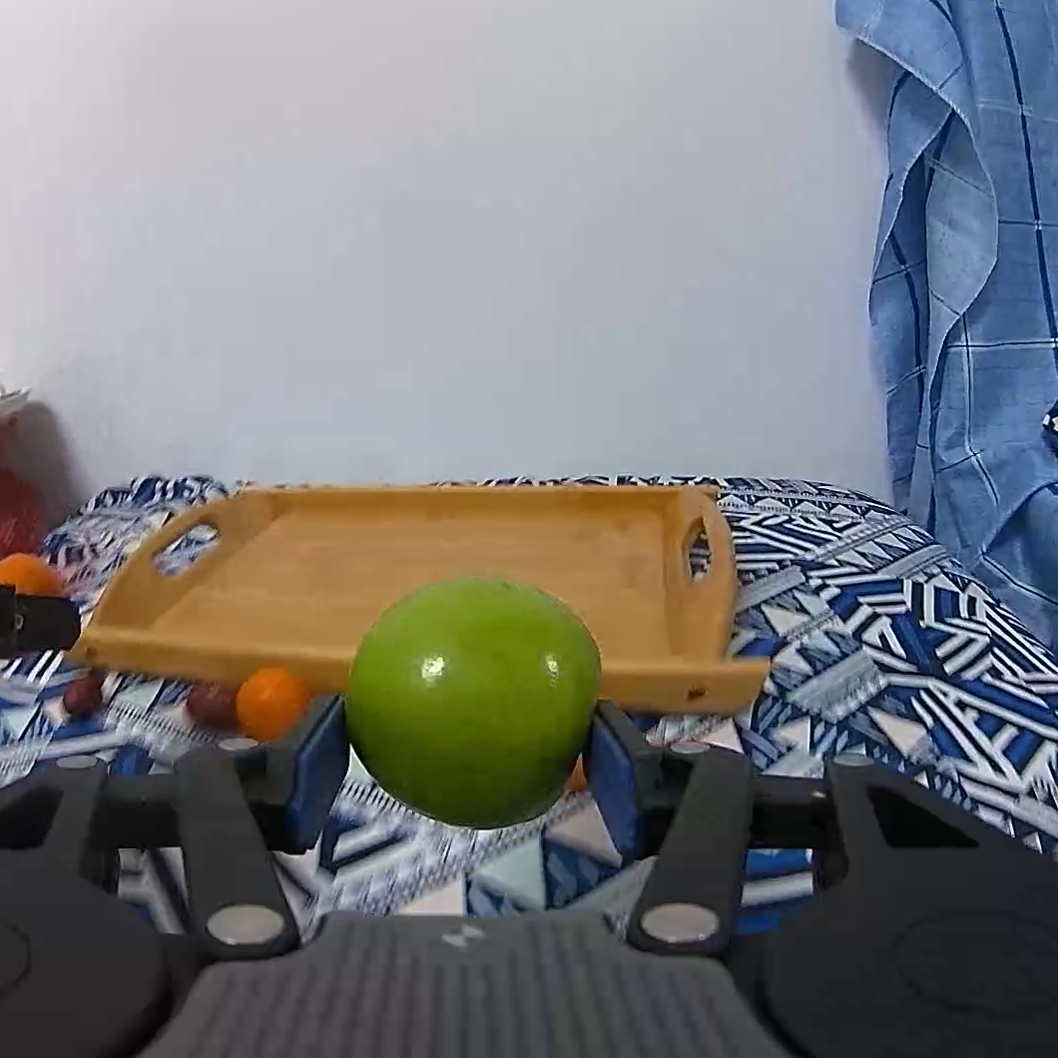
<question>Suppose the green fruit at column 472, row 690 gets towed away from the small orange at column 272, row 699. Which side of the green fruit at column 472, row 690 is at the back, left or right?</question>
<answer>left</answer>
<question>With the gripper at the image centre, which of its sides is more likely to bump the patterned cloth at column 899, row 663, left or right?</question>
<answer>right</answer>
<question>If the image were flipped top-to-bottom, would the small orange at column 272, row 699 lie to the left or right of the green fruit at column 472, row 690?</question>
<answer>left</answer>
